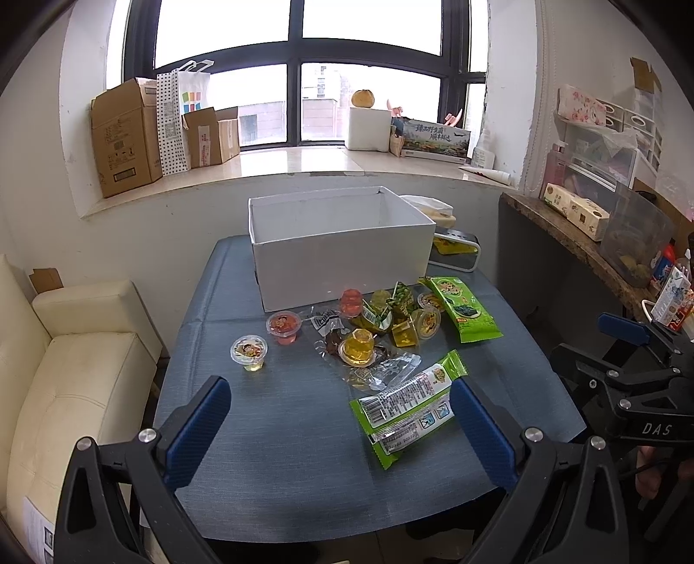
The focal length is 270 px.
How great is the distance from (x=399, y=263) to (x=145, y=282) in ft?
2.570

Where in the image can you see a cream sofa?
(65, 373)

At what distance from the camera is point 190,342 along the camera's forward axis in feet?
1.131

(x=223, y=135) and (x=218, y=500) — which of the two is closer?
(x=218, y=500)

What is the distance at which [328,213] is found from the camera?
1.774ft

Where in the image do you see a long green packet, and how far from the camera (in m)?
[408, 406], 0.257 m

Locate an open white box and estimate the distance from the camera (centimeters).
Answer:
[343, 247], 37.2 centimeters

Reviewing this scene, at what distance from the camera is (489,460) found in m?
0.069

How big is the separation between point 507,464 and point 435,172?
80.5 cm

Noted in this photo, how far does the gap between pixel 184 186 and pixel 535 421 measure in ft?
2.848

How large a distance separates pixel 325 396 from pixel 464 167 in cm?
92.5

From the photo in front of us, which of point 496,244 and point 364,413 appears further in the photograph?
point 496,244

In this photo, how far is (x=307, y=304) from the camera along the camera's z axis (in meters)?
0.416

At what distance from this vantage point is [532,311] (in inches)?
45.09

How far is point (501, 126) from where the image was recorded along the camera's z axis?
689 millimetres

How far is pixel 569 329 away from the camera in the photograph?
1008 millimetres

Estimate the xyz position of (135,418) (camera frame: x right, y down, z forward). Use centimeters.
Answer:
(-63.5, 36.1, 57.5)

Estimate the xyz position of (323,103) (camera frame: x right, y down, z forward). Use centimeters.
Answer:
(-8.1, -85.9, 93.1)

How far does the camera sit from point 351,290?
0.403 m

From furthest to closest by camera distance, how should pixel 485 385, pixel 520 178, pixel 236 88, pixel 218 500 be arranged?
pixel 236 88 → pixel 520 178 → pixel 485 385 → pixel 218 500
